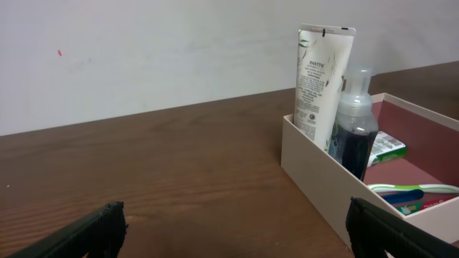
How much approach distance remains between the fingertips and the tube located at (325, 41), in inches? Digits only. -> 7.8
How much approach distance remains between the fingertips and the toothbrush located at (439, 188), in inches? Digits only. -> 6.5
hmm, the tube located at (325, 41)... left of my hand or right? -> right
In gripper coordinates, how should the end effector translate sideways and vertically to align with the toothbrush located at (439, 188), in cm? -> 27.2 right, then 12.9 down
